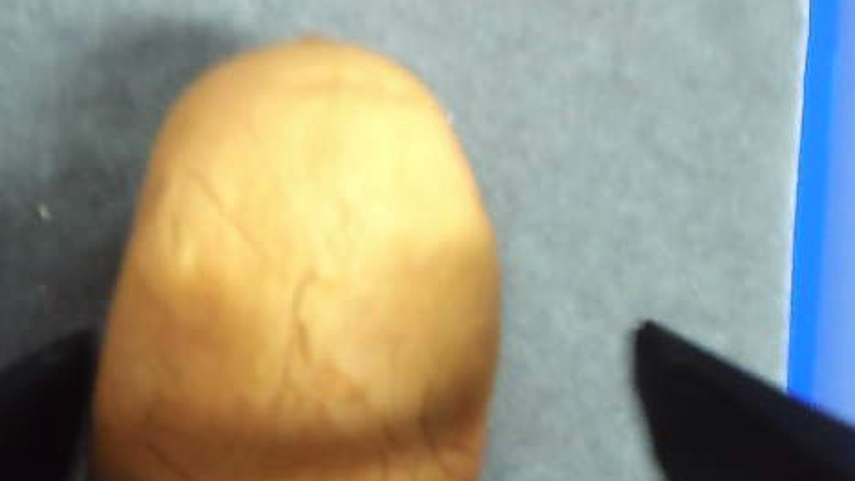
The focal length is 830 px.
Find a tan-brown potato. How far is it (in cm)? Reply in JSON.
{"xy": [300, 348], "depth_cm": 9.6}
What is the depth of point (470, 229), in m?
0.111
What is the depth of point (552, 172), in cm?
16.6
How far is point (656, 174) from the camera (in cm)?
17.0
